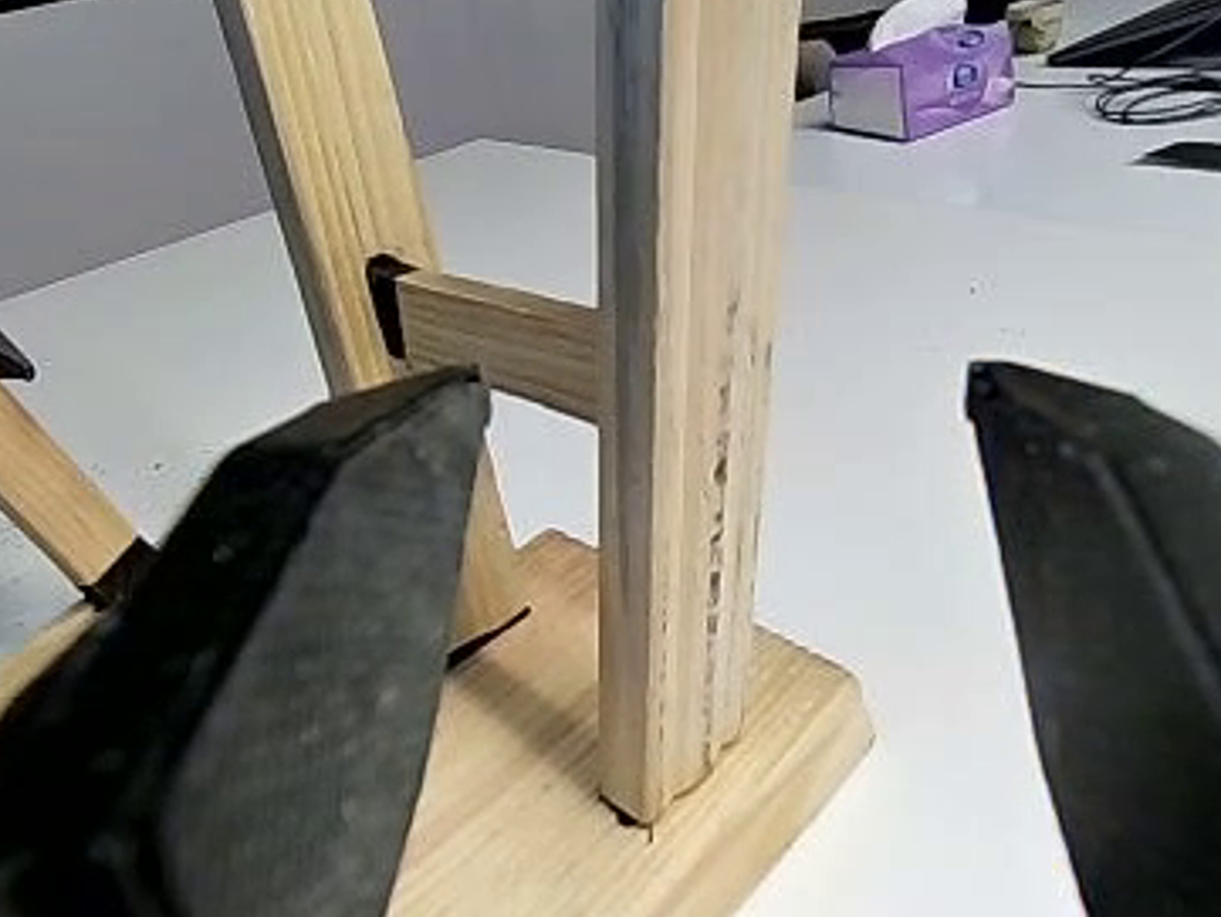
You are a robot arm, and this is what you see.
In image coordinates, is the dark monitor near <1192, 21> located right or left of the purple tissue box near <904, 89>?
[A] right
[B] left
A
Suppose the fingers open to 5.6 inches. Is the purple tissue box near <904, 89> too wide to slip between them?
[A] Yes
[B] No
B
